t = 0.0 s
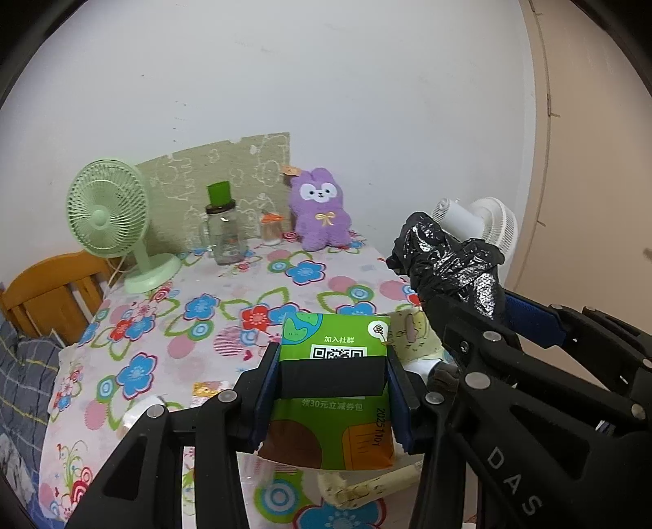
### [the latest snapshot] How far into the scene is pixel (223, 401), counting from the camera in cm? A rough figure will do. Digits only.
7

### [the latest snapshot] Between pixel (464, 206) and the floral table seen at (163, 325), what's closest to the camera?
floral table seen at (163, 325)

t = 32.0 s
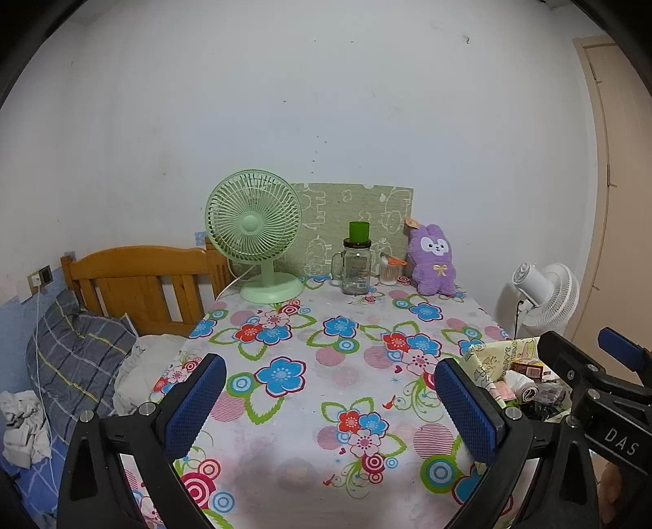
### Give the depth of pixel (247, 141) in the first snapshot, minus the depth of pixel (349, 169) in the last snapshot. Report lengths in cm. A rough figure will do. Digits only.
-13

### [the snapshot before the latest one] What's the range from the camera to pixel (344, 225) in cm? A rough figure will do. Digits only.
59

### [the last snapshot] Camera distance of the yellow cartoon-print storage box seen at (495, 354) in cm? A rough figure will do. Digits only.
29

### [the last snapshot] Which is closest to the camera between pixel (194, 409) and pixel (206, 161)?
pixel (194, 409)

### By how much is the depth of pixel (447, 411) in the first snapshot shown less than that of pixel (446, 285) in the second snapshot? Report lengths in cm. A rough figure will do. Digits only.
58

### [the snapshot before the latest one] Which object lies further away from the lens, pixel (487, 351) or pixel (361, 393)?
pixel (361, 393)

